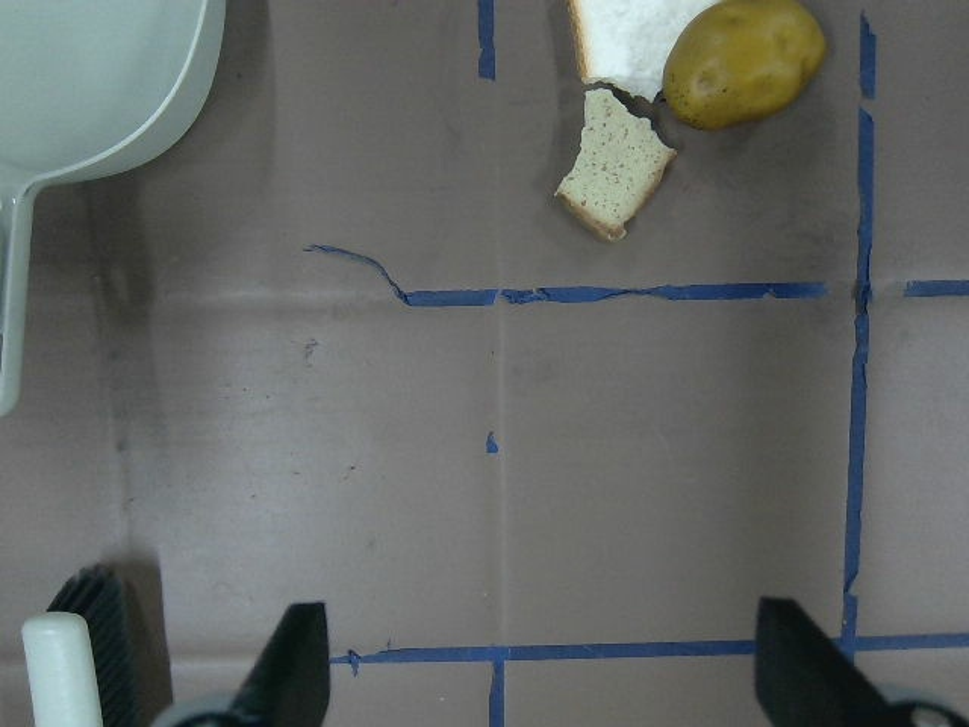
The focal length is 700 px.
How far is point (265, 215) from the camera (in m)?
0.443
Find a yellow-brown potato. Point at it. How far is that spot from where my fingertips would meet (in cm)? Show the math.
Where the fingertips would meet: at (539, 617), depth ≈ 16.0 cm
Yellow-brown potato: at (745, 59), depth ≈ 38.5 cm
Ahead = object depth - fingertip depth = 38.5 - 16.0 = 22.5 cm
Right of the fingertips ≈ 12.9 cm
Down from the fingertips ≈ -22.4 cm
Distance = √(ahead² + right² + down²) = √(22.5² + 12.9² + (-22.4)²) = 34.3 cm
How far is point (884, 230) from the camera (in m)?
0.446
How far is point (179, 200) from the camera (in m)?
0.442
